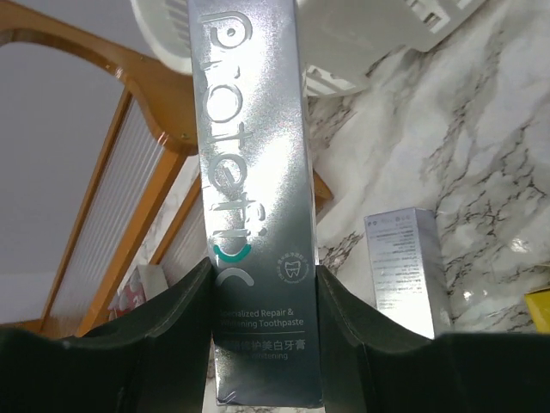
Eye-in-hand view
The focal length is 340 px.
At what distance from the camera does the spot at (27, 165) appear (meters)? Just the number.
0.529
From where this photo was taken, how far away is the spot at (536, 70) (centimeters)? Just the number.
22.2
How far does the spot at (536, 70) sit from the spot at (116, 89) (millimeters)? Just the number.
506
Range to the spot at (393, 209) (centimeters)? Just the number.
29.1
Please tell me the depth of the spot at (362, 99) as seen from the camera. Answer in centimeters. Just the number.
31.3
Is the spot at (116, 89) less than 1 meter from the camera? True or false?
True.
